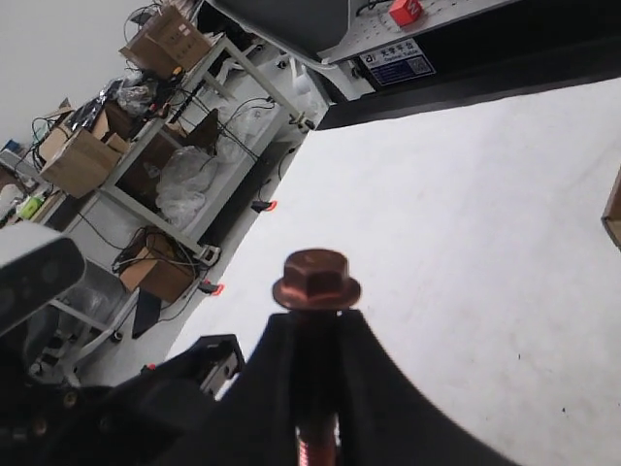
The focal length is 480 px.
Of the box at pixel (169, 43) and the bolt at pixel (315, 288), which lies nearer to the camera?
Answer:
the bolt
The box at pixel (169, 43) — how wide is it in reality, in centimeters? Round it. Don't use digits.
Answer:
twenty-five centimetres
